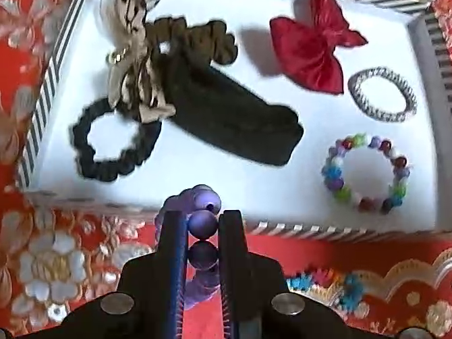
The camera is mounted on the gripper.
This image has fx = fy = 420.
For moving the black scrunchie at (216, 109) to the white tray at (291, 200), state the direction in the image: up or down.
Down
To bring the black scrunchie to the white tray at (291, 200), is the motion to the right or to the left in the image?
Right
Pretend the robot grabs the black scrunchie and brings it to the red bow. Does the gripper carry it left or right in the frame?
Right
Would you say the black scrunchie is narrower than 7.5 centimeters?
Yes
